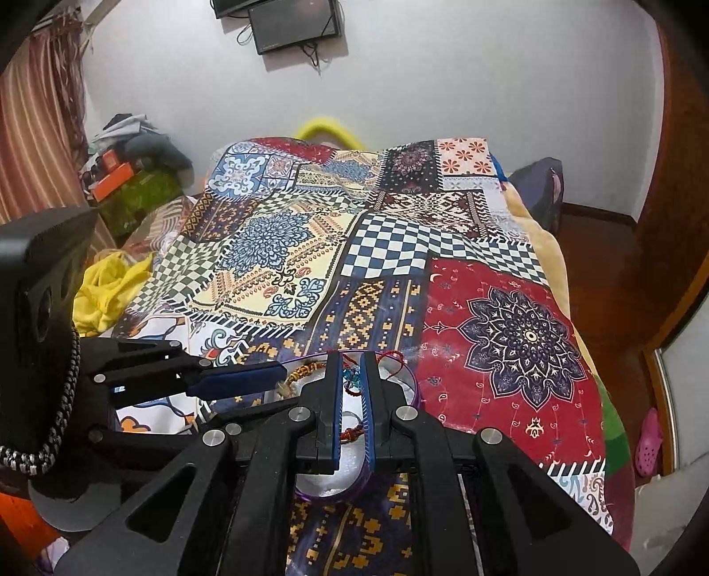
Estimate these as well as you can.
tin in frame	yep
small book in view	nope
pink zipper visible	nope
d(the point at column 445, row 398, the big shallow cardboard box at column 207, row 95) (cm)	not in frame
